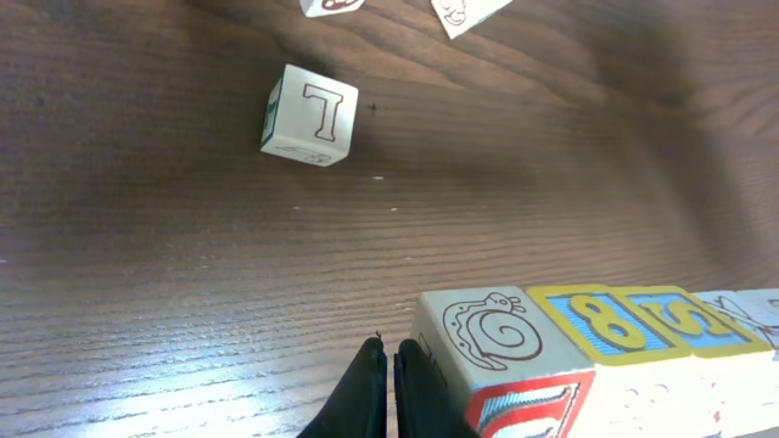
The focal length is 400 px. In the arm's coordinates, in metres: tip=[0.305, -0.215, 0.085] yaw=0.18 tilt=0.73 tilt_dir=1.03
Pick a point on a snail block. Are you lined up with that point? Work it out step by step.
Snail block: at (493, 335)
Where the gripper would land if lowered vertically: (388, 359)
Offset right in the picture ≈ 0.013 m
Offset up in the picture ≈ 0.009 m
Picture right, in the arm's axes = (cos(yaw), sin(yaw)) = (cos(0.18), sin(0.18)) = (0.984, 0.179)
Picture up, in the arm's axes = (-sin(yaw), cos(yaw)) = (-0.179, 0.984)
Move = offset right · picture right + offset up · picture up = 0.013 · (0.984, 0.179) + 0.009 · (-0.179, 0.984) = (0.011, 0.011) m
Target = tip + move = (0.305, -0.215) + (0.011, 0.011) = (0.316, -0.204) m
Distance to move = √(0.011² + 0.011²) = 0.016 m
Lined up (within 0.02 m)? 0.016 < 0.02, so yes
